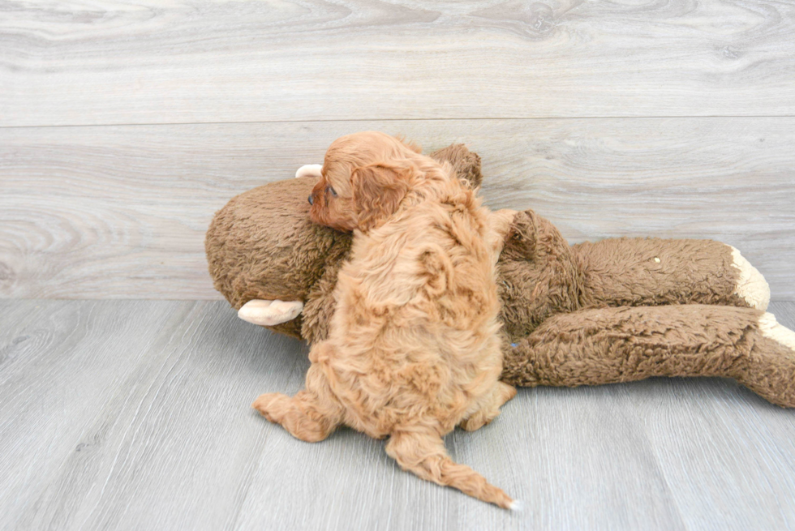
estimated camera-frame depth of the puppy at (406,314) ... 59.3 cm.
